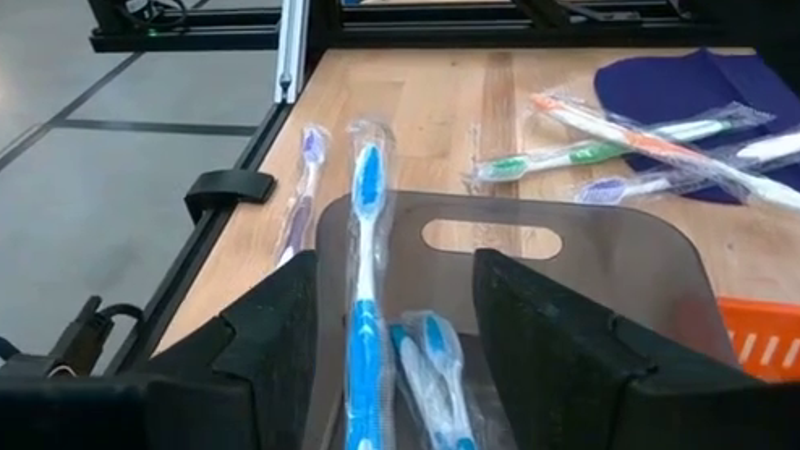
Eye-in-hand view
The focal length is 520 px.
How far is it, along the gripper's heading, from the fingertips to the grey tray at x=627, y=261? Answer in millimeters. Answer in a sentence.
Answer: In the pointing direction, the distance still to close between the jaws and the grey tray at x=627, y=261 is 79 millimeters.
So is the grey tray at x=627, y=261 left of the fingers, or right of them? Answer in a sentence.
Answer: To center on the grey tray at x=627, y=261, the arm must translate right.
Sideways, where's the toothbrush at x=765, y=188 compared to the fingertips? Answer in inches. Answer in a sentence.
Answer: The sideways correction needed to align the end effector with the toothbrush at x=765, y=188 is 8.8 inches right.
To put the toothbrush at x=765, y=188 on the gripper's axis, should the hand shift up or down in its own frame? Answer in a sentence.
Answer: In the gripper's frame, pointing straight at the toothbrush at x=765, y=188 requires the gripper to move down.
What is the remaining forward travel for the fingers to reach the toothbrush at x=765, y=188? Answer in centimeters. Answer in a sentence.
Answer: Measured along the approach axis, the fingertips are short of the toothbrush at x=765, y=188 by 17.3 centimeters.
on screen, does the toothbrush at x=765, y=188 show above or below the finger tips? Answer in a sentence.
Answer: The toothbrush at x=765, y=188 appears above the finger tips in the picture.
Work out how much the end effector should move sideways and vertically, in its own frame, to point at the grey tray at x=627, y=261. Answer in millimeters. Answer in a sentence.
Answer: To line the gripper up with the grey tray at x=627, y=261 in its own frame, it should move 98 millimeters right and 43 millimeters down.
